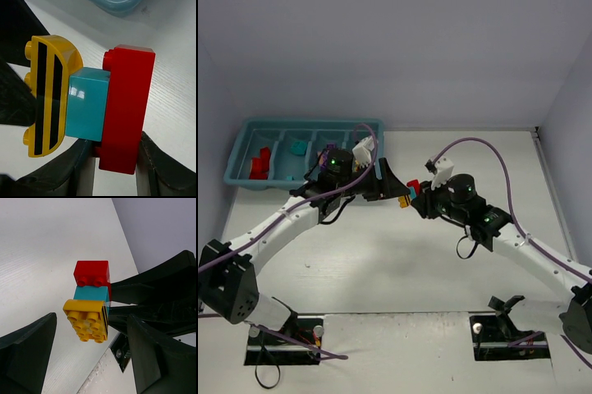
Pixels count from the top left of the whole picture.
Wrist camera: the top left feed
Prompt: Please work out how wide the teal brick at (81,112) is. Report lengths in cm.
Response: 1.9 cm.

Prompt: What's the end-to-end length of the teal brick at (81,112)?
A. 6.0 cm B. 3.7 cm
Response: B.

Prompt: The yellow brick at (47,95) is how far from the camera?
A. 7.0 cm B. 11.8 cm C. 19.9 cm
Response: B.

